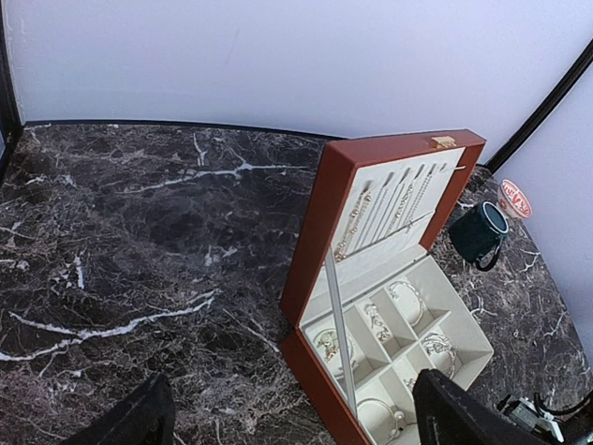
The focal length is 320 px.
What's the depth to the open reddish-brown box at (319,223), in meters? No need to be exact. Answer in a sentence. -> Seen from the camera, the open reddish-brown box at (319,223) lies at a depth of 0.22 m.
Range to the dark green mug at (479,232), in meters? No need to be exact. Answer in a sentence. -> In camera coordinates, the dark green mug at (479,232) has a depth of 0.50 m.
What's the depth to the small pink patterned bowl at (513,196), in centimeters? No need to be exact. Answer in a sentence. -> From the lens, the small pink patterned bowl at (513,196) is about 71 cm away.
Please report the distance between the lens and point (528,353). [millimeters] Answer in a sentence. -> The z-distance from the camera to point (528,353) is 457 mm.
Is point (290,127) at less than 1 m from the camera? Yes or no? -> yes
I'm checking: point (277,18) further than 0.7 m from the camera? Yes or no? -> no
